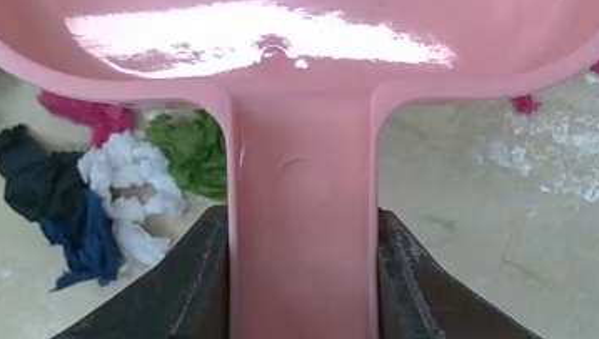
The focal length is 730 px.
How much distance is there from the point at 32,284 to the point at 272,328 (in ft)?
1.000

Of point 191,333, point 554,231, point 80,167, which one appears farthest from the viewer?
point 80,167

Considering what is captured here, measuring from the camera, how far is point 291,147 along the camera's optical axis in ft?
0.402

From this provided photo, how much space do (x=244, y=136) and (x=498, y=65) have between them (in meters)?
0.060

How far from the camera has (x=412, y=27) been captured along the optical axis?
0.152m

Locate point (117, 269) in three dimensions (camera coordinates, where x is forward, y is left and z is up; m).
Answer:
(0.365, 0.090, -0.049)

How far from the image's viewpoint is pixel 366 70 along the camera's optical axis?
15.2 centimetres

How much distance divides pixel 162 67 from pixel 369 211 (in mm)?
59

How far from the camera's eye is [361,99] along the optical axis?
4.83 inches

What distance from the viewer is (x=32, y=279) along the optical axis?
0.392 metres

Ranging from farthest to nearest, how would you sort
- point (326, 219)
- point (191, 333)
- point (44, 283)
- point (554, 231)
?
point (44, 283), point (554, 231), point (326, 219), point (191, 333)

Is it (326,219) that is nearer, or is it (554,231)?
(326,219)

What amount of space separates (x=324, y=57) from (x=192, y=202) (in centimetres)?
22.6

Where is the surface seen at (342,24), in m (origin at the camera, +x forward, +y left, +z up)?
(0.153, -0.009, 0.031)

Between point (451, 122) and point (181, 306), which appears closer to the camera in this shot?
point (181, 306)

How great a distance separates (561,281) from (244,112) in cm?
25.1

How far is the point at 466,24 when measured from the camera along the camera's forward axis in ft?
0.499

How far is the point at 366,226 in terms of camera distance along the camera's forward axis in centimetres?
12.2

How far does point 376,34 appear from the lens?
0.152 m

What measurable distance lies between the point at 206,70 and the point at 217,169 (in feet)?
0.689

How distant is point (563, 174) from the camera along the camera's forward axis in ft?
1.083

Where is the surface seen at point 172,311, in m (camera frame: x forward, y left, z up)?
(0.093, 0.016, -0.018)
